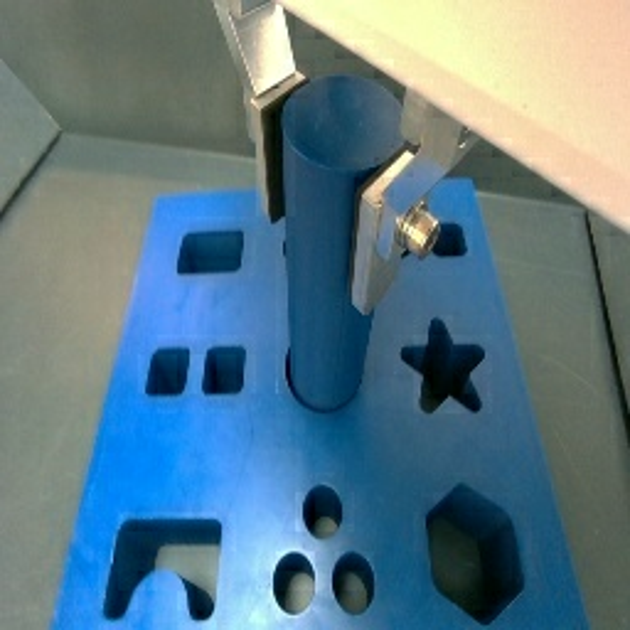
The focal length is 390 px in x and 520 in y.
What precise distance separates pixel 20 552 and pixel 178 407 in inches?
4.92

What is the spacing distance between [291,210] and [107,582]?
151 millimetres

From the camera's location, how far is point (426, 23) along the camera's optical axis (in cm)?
7.0

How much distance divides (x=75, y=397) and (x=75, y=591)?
12.6 cm

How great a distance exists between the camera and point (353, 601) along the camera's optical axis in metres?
0.182

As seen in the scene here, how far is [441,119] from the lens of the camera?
0.299 ft

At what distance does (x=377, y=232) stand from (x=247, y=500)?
12.3 cm

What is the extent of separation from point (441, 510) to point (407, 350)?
0.065 meters

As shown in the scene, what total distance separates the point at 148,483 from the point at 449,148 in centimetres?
17.7

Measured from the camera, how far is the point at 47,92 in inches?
15.21

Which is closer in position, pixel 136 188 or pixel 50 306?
pixel 50 306

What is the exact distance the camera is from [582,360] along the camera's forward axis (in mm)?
262

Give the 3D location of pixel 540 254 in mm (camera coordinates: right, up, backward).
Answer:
(185, 36, -303)

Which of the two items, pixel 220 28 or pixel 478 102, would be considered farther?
pixel 220 28

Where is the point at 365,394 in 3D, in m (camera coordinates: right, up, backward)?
(0.031, -0.032, -0.206)

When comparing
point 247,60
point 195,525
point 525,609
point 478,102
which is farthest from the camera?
point 195,525

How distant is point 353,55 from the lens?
304mm

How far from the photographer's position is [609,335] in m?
0.269

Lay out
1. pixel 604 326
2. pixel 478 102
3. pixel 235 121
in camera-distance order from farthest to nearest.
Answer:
pixel 235 121
pixel 604 326
pixel 478 102

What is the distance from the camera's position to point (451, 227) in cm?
25.7

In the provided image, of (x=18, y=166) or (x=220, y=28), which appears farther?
(x=18, y=166)

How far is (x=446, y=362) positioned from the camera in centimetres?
22.6

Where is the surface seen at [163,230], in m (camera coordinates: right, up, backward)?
(-0.100, 0.044, -0.267)
